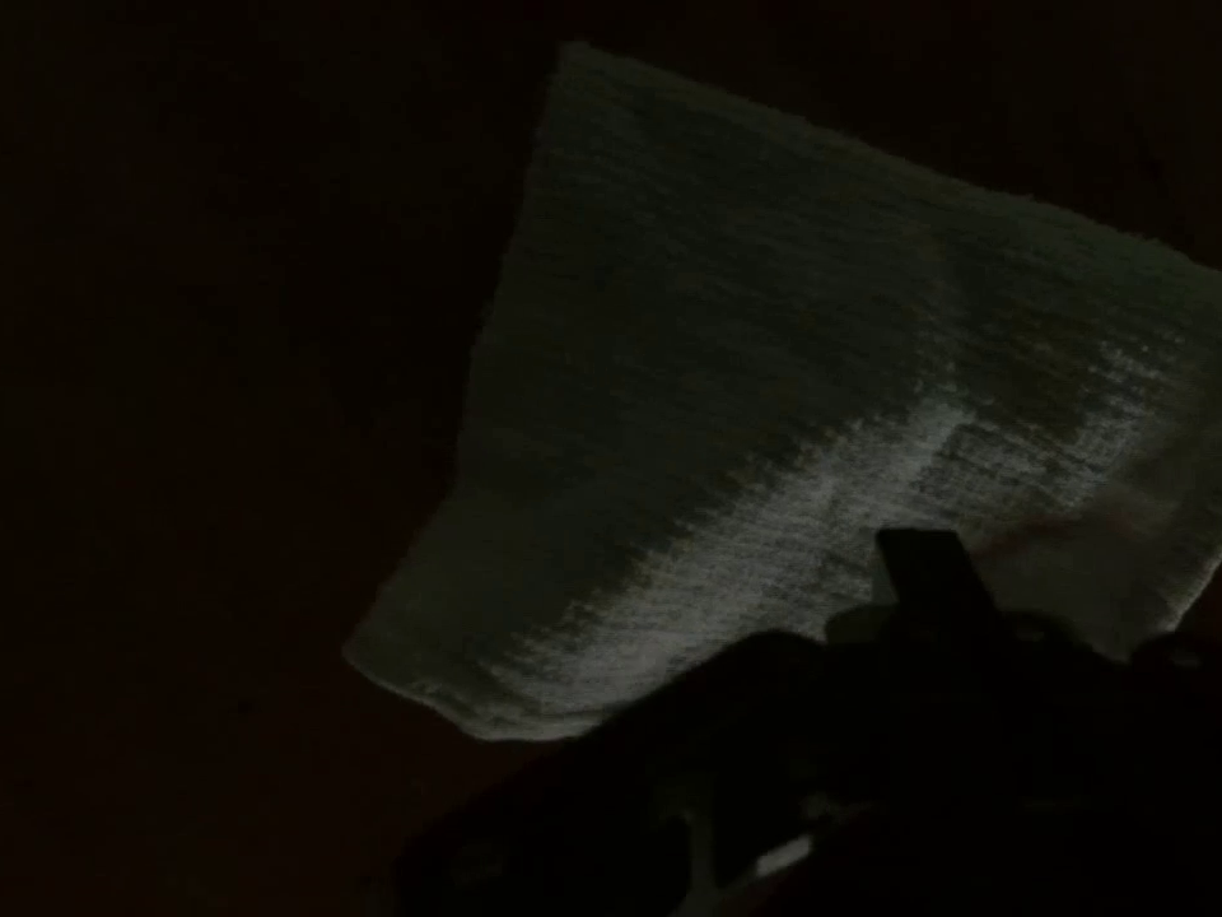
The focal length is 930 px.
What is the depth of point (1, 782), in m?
0.283
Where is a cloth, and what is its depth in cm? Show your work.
Location: (824, 345)
Endpoints: (471, 369), (1183, 611)
Apparent size = √((1183 − 471)² + (611 − 369)²) = 752 px
Actual size ≈ 19.7 cm
Distance from the camera = focal length × actual size / apparent size = 930 × 19.7 / 752 = 24.4 cm
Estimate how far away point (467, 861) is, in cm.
8.5
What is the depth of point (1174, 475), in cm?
24.0
